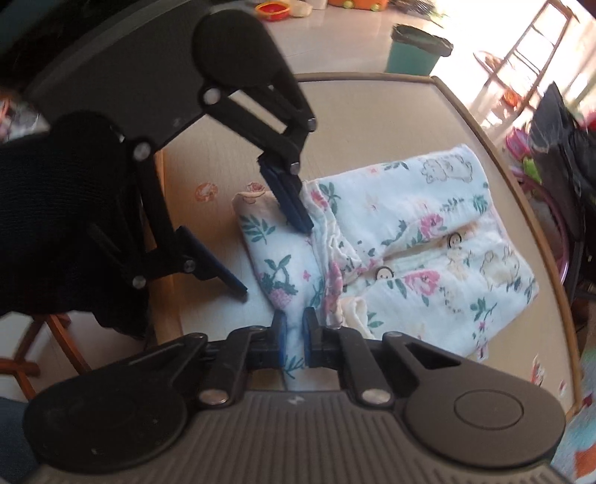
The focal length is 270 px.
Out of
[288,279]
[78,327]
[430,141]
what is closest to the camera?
[288,279]

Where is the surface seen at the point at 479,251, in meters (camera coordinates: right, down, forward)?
(0.172, 0.001, 0.215)

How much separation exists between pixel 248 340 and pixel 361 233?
0.458 ft

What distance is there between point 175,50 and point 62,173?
67mm

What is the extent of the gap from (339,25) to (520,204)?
161.5 centimetres

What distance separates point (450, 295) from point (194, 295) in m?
0.202

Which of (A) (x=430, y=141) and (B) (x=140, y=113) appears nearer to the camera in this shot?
(B) (x=140, y=113)

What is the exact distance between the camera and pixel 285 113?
15.7 cm

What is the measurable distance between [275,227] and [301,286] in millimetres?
48

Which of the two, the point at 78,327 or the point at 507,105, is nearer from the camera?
the point at 78,327

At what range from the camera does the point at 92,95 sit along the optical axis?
0.233ft

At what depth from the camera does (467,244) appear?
0.221m

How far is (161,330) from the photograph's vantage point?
7.11 inches

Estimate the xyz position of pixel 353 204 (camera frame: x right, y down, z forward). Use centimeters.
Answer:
(4.8, -3.6, 21.6)

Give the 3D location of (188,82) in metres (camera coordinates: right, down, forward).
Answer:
(-0.046, -0.074, 0.100)

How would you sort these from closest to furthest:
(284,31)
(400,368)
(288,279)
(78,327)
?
(400,368) → (288,279) → (78,327) → (284,31)

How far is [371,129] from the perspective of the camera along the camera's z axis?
28.8 centimetres

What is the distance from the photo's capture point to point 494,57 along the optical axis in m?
1.344

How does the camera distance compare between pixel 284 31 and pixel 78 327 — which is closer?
pixel 78 327

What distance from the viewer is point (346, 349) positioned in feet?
0.272

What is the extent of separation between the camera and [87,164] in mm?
85

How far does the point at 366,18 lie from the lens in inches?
53.32

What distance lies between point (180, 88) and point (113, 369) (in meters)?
0.111
